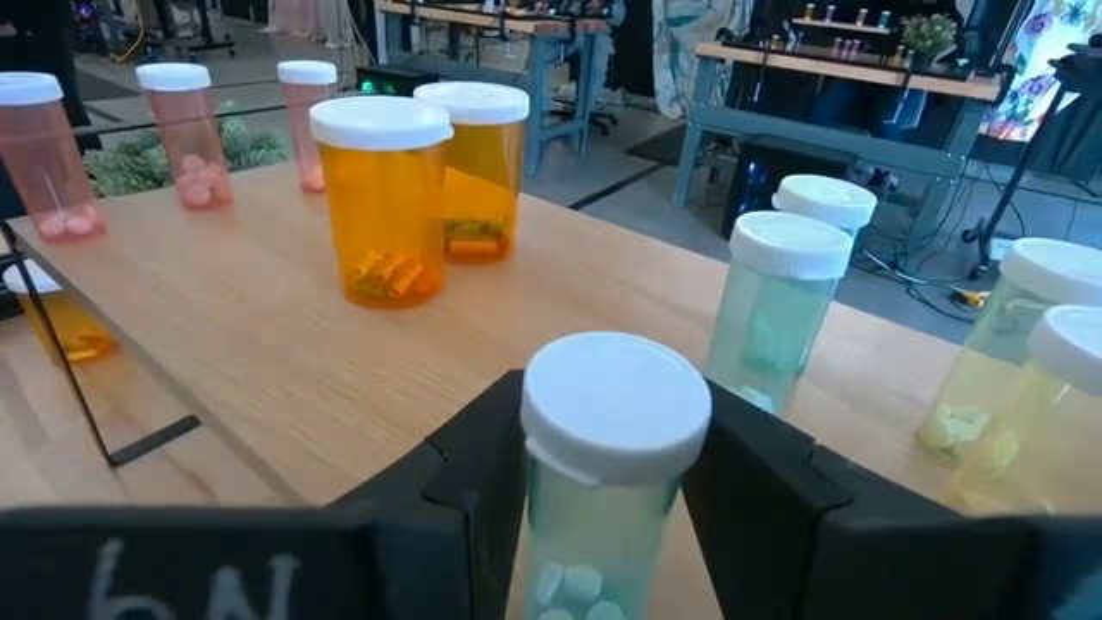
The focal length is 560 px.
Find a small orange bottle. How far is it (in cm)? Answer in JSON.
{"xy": [381, 135], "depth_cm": 17.4}
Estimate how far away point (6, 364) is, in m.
0.377
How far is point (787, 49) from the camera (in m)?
2.860
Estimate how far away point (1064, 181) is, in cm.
347.7
